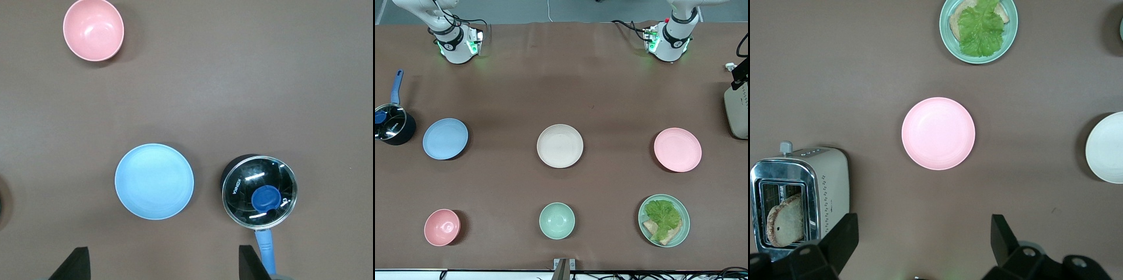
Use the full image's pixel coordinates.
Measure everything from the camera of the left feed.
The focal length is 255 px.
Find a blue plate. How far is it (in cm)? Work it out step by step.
Pixel: (154, 181)
Endpoints: (115, 181), (194, 181)
Size in the image = 194 - 115 = 79 px
Actual size: about 20.4 cm
Distance = focal length * actual size / size in the image = 255 * 20.4 / 79 = 65.8 cm
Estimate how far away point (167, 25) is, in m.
0.600
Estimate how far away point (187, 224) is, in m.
0.674
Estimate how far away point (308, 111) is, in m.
0.622
